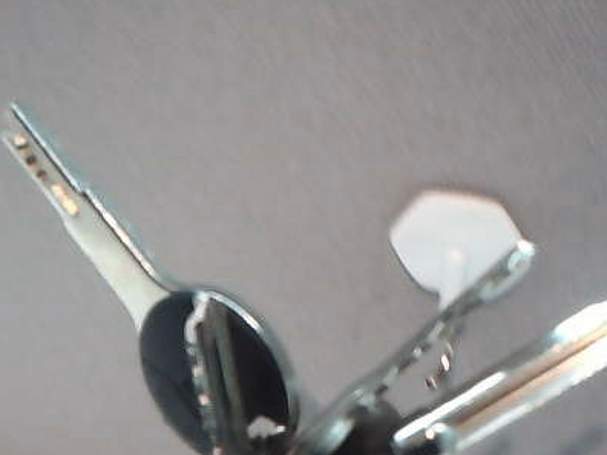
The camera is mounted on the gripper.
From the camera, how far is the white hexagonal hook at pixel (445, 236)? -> 6.4 inches
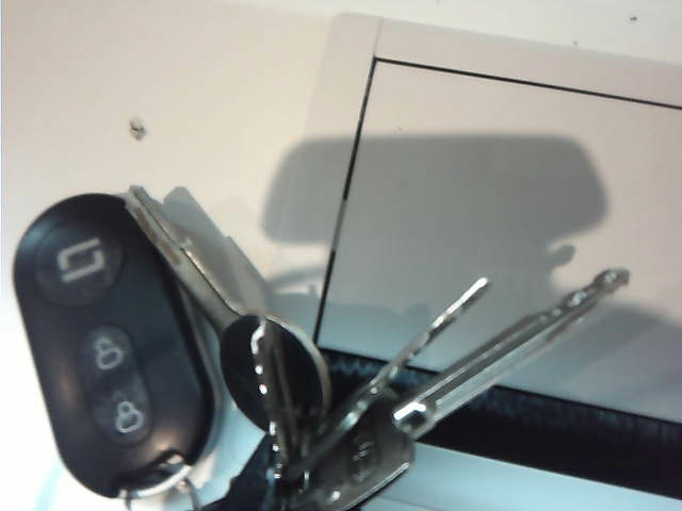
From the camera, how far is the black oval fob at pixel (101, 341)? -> 4.4 inches
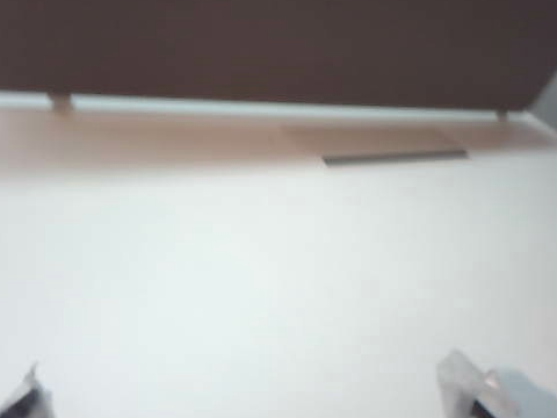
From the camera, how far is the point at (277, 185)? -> 26.3 inches
